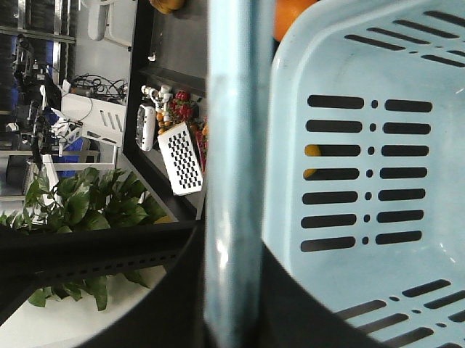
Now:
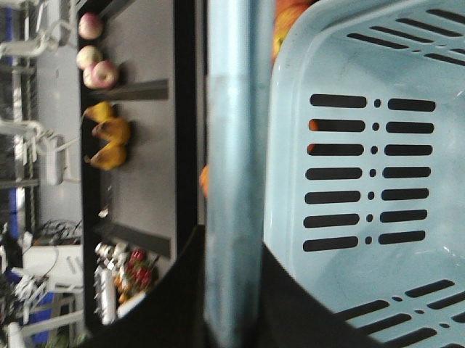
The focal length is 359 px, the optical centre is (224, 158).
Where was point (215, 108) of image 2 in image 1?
moved
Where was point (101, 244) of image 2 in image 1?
[145, 86]
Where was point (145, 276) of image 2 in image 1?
[187, 112]
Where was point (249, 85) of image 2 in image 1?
moved
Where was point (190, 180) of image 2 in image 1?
hidden
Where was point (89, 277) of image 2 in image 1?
[132, 113]
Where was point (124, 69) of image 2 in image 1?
out of view
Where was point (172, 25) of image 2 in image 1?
out of view
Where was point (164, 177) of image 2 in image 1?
hidden
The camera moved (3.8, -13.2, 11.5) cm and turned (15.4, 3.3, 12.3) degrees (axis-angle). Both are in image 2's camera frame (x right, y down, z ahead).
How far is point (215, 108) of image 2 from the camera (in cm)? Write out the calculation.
Match in image 1: it moved, so can't triangulate
Estimated depth ≈ 7.6 cm
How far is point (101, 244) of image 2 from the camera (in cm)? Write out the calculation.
Match in image 1: (145, 86)
Lens distortion: small
Corrected for the turn = (145, 86) rotated by (-15.4, -3.3, -12.3) degrees = (121, 203)
Shift in y = 203 - 244 = -41 px
Pixels from centre = 203 - 158 = 45 px
Depth = (focal length · move down - pixels from centre · move ahead) / shift = (359 · (-13.2) - 45 · 11.5) / (-41) = (-4738.8 - 517.5) / (-41) = -5256.3 / (-41) = 128.2 cm
